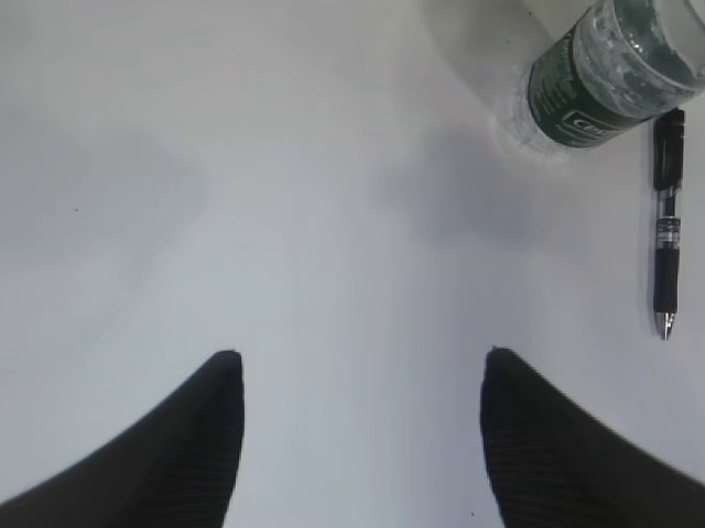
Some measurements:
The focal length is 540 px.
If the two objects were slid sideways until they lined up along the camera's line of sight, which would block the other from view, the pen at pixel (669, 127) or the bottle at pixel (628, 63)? the bottle
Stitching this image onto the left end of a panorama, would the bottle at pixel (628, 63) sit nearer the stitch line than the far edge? yes
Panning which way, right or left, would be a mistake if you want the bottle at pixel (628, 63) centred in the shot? left
